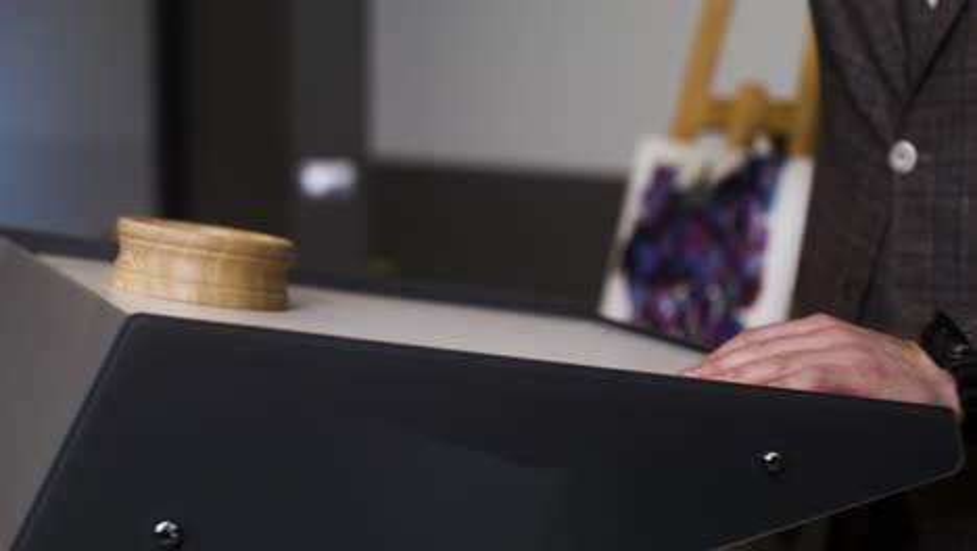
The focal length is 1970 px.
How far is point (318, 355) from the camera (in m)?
1.174
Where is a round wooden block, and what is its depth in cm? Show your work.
Pixel: (203, 264)
Endpoints: (120, 251), (284, 276)
Span in pixels = sqrt((284 - 120)^2 + (276 - 251)^2) = 166 px
True span ≈ 11.8 cm
Depth = focal length * true span / span in pixels = 1970 * 11.8 / 166 = 140.0 cm
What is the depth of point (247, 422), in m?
1.171
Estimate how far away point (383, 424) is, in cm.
119.5
